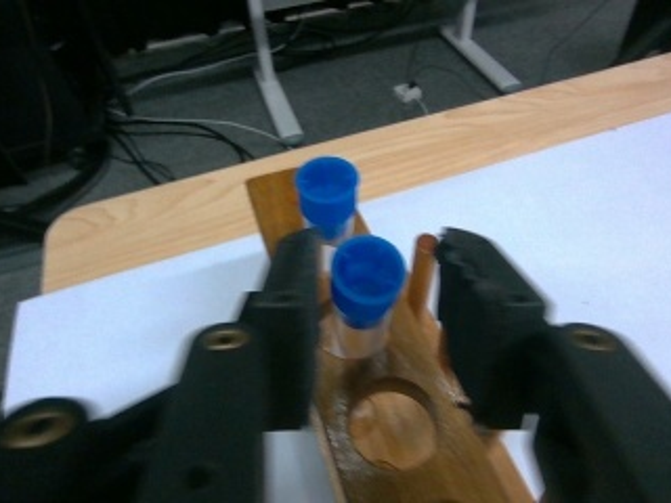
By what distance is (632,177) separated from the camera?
29.1 centimetres

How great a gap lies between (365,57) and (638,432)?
180.3cm

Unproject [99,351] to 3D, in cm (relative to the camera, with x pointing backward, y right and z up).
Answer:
(-22.9, -11.9, -5.0)

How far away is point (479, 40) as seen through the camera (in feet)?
5.679

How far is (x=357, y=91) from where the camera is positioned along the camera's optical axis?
1.537 metres

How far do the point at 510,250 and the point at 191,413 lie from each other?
9.18 inches

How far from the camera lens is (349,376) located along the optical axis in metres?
0.119

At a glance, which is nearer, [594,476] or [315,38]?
[594,476]

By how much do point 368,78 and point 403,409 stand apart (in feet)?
5.291

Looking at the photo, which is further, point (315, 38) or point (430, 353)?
point (315, 38)

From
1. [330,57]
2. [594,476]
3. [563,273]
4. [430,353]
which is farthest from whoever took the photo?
[330,57]

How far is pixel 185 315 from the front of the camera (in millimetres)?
241

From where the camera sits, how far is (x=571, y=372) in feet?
0.201

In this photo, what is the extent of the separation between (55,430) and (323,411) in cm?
6.9

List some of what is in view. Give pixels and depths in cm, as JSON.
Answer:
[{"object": "blue-capped tube", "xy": [365, 288], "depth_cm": 8.4}]

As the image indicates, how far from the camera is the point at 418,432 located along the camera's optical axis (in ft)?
0.357

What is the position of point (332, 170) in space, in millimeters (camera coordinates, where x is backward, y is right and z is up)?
(-107, -1, 19)

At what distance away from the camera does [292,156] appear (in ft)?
1.174
